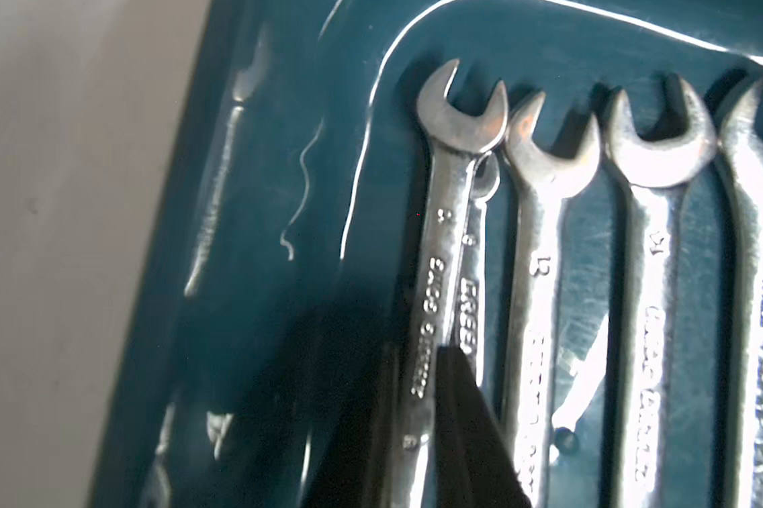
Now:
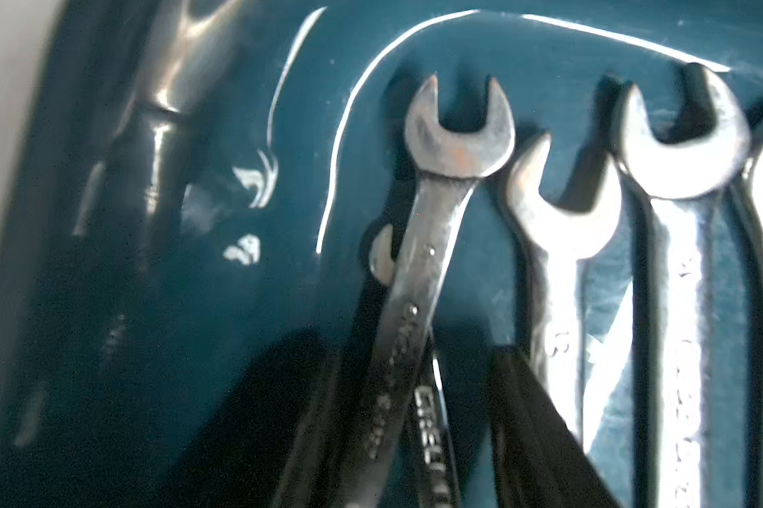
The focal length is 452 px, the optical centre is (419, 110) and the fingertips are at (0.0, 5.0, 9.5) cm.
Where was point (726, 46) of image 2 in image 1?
[699, 25]
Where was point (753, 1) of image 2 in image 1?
out of view
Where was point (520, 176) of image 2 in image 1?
[517, 126]
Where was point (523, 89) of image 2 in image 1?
[522, 57]
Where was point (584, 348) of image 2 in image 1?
[561, 273]
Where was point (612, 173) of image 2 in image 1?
[596, 135]
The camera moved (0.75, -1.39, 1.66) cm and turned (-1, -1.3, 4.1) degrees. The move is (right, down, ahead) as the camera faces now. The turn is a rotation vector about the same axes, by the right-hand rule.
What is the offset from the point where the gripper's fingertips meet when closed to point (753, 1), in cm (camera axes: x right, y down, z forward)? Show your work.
Same point in image 1: out of view, so can't triangulate
Depth by eye ≈ 9.8 cm
Right of the camera ≈ 7.3 cm
Down from the camera ≈ -2.2 cm
From the fingertips = (right, down, depth) - fingertips = (7.3, -2.2, 9.8) - (0.0, 5.0, 9.5) = (7.3, -7.2, 0.3) cm
Between the fingers? no
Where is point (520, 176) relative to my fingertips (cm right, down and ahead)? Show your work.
Same point in image 1: (517, 126)
Lens distortion: small
Corrected for the turn = (517, 126) rotated by (1, 1.3, -4.1) degrees = (528, 111)
Shift in y = 111 - 176 = -65 px
Pixels from centre = 111 - 110 = 1 px
Depth = (focal length × move down - pixels from centre × move ahead) / shift = (452 × (-1.39) - 1 × 1.66) / (-65) = (-628.28 - 1.66) / (-65) = -629.94 / (-65) = 9.7 cm
Right of the camera = (x - centre x) × depth / focal length = (520 - 419) × 9.7 / 452 = 2.2 cm
Down from the camera = (y - centre y) × depth / focal length = (176 - 110) × 9.7 / 452 = 1.4 cm
From the fingertips = (right, down, depth) - fingertips = (2.2, 1.4, 9.7) - (0.0, 5.0, 9.5) = (2.2, -3.6, 0.2) cm
Between the fingers? no
